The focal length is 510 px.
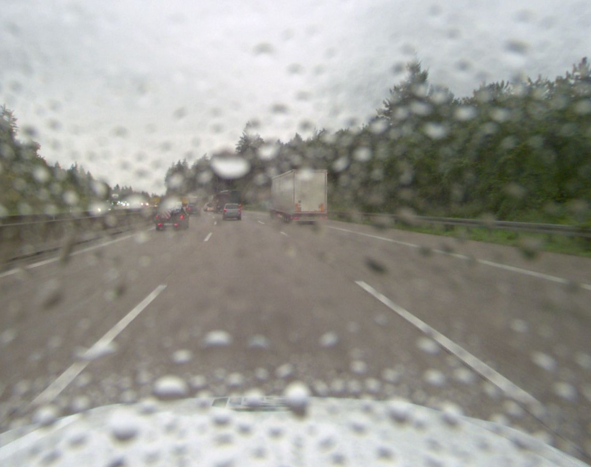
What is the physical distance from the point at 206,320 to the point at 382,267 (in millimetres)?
6460

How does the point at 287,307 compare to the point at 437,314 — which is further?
the point at 287,307

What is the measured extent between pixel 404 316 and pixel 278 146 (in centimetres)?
3018

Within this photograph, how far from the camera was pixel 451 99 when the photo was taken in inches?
2256

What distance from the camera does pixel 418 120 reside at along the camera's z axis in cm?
5563

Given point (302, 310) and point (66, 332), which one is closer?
point (66, 332)

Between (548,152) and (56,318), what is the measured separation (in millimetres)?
24109

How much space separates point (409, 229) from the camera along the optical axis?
28.9 meters

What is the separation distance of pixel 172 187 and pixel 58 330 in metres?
22.4

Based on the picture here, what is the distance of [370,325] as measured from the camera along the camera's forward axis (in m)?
6.59

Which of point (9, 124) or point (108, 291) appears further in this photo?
point (9, 124)

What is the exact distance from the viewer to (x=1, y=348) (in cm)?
552

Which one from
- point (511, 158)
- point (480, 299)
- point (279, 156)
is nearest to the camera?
point (480, 299)

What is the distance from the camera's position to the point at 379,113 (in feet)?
232

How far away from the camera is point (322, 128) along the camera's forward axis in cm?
3629

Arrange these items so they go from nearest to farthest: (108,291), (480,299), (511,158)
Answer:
(480,299) → (108,291) → (511,158)

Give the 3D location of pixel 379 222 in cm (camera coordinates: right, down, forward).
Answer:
(564, -80, 3656)

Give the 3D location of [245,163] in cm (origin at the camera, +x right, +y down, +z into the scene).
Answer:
(-374, -495, 3636)

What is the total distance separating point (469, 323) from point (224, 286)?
4696 millimetres

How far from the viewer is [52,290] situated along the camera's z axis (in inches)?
367

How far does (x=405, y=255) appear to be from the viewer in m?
15.2

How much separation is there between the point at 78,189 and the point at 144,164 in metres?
13.4

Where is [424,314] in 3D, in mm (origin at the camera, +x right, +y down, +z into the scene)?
(1693, 1065, 7263)
